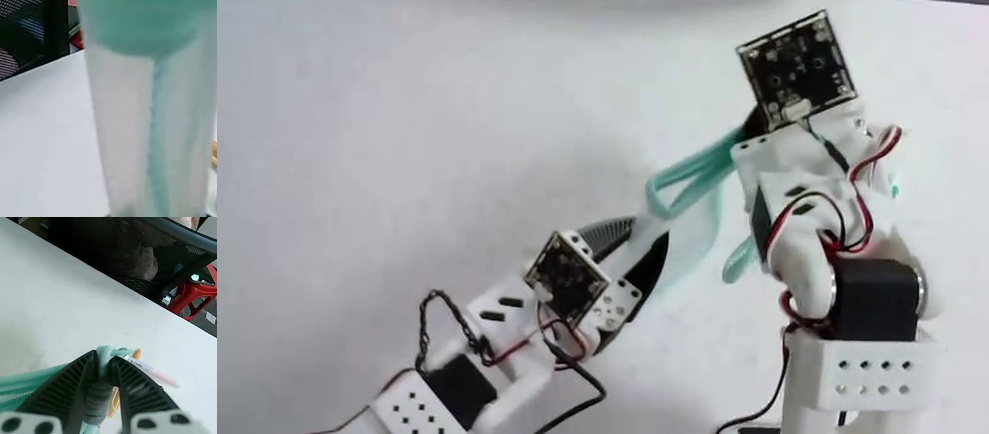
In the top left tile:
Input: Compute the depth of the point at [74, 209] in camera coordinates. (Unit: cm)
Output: It's 31.6 centimetres away.
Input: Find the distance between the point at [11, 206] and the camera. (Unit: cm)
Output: Estimated at 33.2 centimetres.
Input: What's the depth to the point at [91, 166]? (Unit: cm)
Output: About 34.7 centimetres from the camera.
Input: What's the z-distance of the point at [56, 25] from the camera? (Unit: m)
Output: Somewhere near 0.666 metres.
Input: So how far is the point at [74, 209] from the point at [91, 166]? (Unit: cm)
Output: I'd say 4.1 centimetres.
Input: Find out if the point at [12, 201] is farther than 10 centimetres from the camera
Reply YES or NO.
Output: YES.
